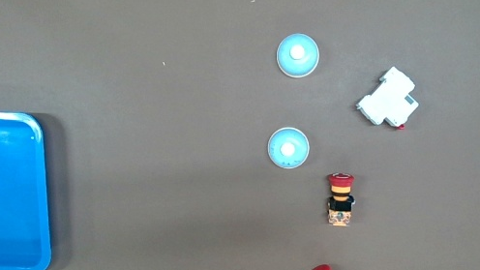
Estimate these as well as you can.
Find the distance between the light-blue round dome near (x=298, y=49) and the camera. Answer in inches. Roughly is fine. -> approx. 21 inches
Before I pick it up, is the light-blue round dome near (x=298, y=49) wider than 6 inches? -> no
